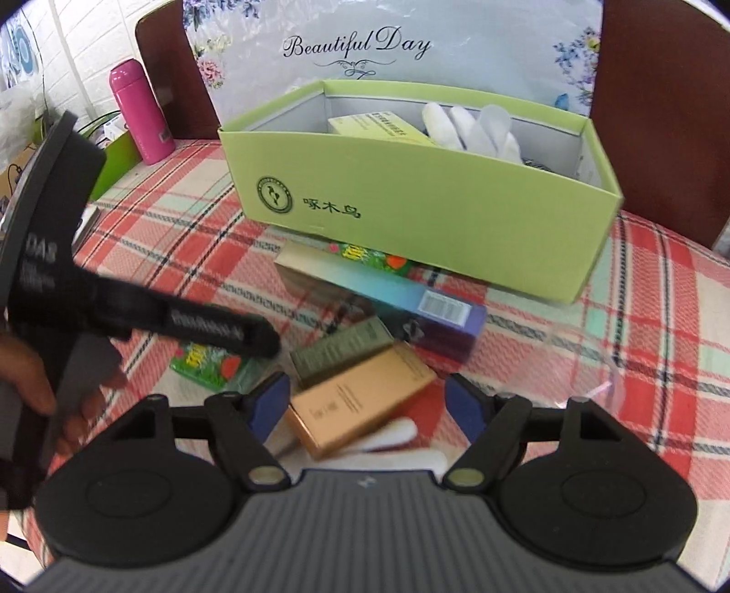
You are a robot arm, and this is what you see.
Guess how far the spot at [277, 110] is from the lens. Use a full sentence.
Answer: Relative to the camera, the spot at [277, 110] sits at a depth of 272 mm.
Identify the one closer to the camera: the olive box located at [342, 348] or the tan box located at [360, 402]. Use a full sentence.
Answer: Comparing how far the olive box located at [342, 348] and the tan box located at [360, 402] are from the camera, the nearer is the tan box.
How far away from the viewer does the pale carton located at [374, 129] sit? Use a full sentence.
Answer: The distance between the camera and the pale carton located at [374, 129] comes out to 268 mm.
For this image, is the camera closer to the green tray located at [114, 159] or not, when compared with the white glove located at [470, 125]? Reply YES or NO.
Answer: NO
depth of the long blue-purple box located at [393, 292]
Use a full sentence.
Answer: From where the picture was taken, the long blue-purple box located at [393, 292] is about 205 mm away.
If I'm looking through this camera, how far away is the spot at [367, 123]? Use a full sentence.
Answer: As far as I can tell, the spot at [367, 123] is 281 mm from the camera.
